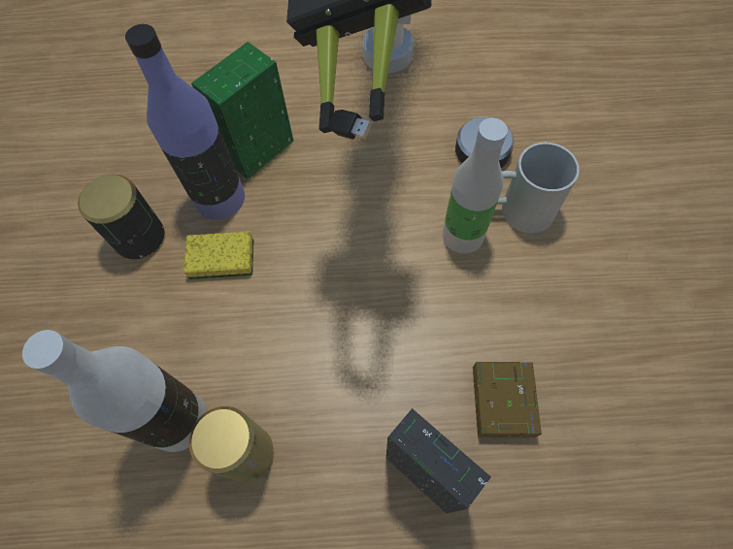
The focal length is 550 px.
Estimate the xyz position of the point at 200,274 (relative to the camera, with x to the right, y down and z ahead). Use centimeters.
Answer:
(-22.8, -0.1, 74.9)

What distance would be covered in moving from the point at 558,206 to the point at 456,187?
0.167m

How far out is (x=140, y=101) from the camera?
0.903 meters

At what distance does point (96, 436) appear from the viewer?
67.6cm

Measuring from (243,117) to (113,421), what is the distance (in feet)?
1.392

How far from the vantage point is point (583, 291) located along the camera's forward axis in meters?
0.743

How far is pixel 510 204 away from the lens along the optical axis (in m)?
0.759

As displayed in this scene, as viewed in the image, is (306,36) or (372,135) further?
(372,135)

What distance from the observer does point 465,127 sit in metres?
0.821

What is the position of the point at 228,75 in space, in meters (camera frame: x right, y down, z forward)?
(-0.178, -0.259, 0.705)

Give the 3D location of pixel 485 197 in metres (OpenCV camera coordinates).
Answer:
(0.141, -0.091, 0.643)

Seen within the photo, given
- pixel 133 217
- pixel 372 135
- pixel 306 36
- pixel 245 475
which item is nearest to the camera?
pixel 306 36

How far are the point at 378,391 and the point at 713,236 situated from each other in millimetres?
526

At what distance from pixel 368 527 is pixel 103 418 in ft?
1.043

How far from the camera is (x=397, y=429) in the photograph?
50.7 cm

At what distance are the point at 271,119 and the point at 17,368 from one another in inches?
18.71

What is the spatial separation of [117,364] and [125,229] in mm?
277

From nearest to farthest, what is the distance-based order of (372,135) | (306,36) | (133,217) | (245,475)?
1. (306,36)
2. (245,475)
3. (133,217)
4. (372,135)

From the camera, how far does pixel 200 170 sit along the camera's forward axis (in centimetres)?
69.4

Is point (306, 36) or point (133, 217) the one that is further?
point (133, 217)

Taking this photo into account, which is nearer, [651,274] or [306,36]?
[306,36]

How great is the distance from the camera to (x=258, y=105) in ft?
2.435

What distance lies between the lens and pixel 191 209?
31.98 inches
